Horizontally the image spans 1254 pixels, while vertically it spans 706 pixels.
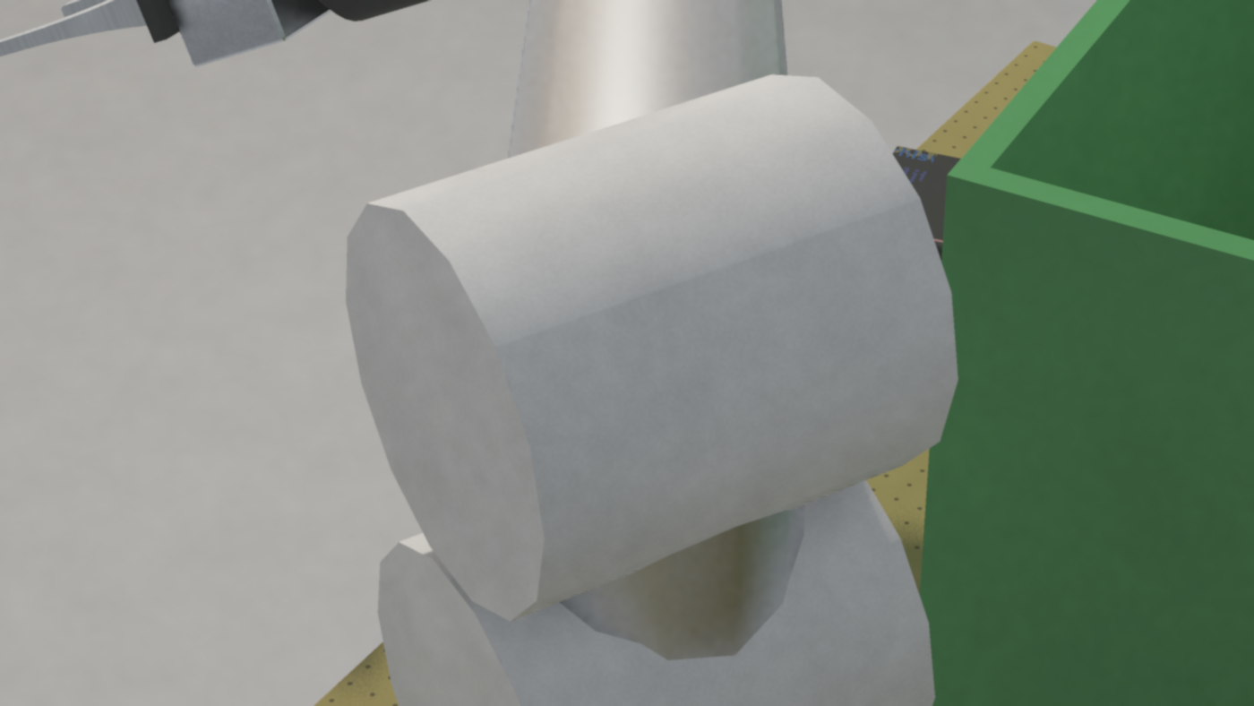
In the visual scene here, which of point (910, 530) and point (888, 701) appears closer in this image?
point (888, 701)

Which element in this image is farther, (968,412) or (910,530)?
(910,530)

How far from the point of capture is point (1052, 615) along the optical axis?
72.2 cm

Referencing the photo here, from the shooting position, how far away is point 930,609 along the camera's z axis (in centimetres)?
74.5

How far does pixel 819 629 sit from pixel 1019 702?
0.21 meters

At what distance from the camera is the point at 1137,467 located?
0.68 metres

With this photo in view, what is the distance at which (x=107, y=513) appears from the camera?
6.890 ft

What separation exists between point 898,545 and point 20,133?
2.13m

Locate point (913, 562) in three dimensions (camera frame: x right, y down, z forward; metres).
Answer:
(0.096, 0.070, 0.871)

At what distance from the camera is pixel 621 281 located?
0.49m

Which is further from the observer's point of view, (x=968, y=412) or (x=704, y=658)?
(x=968, y=412)

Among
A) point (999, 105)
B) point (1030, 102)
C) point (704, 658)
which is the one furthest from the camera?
point (999, 105)

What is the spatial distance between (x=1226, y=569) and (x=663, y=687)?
20.6 cm

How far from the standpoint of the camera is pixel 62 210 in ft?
8.07

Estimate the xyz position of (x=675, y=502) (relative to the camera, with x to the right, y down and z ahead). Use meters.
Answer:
(0.009, 0.029, 0.500)

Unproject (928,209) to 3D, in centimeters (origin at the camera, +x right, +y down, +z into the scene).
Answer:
(11.5, -5.5, 99.1)

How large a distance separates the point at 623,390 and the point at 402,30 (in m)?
2.28

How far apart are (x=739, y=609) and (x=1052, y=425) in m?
0.17

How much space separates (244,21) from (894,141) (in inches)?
68.48

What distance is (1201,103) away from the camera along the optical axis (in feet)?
2.74

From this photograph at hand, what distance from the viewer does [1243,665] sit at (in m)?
0.70

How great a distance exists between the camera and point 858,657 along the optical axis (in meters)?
0.56

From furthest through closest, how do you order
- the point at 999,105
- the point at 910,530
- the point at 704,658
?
the point at 999,105 > the point at 910,530 > the point at 704,658
